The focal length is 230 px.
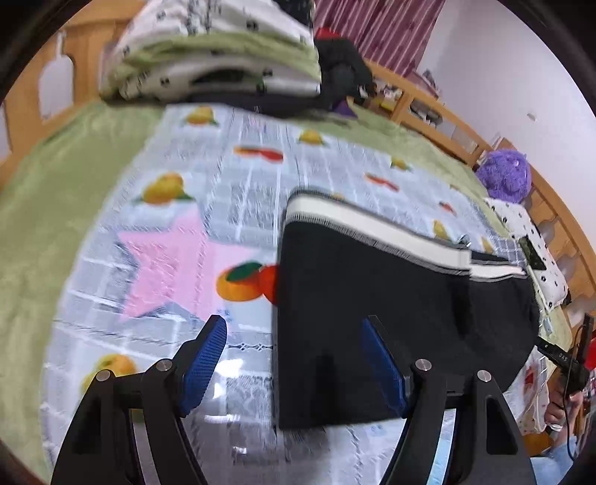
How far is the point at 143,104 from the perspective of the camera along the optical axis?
40.3 cm

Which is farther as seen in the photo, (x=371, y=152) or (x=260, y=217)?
(x=371, y=152)

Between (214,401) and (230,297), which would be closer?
(214,401)

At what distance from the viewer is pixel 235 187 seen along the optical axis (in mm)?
287

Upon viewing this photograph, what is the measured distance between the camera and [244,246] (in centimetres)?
23.5

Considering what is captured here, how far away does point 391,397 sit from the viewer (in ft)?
0.229

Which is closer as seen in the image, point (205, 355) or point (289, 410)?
point (205, 355)

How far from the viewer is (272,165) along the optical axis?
1.116 ft

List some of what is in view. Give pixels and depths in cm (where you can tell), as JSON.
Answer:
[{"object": "black pants", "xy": [391, 298], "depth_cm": 22.5}, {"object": "green blanket", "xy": [56, 223]}, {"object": "white-striped waistband", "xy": [372, 223], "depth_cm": 26.0}, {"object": "fruit-printed sheet", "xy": [242, 194], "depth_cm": 28.2}]

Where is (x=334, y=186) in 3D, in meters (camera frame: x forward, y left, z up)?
(0.355, -0.065, 0.117)

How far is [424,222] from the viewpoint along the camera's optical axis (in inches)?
15.54

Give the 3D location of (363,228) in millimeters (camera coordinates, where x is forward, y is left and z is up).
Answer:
(254, -79, 35)

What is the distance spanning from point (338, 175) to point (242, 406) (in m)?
0.372

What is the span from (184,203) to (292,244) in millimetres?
141

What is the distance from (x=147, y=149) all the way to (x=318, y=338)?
1.235ft

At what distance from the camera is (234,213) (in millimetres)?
260

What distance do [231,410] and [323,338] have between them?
0.093 m

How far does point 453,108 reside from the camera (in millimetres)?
1372
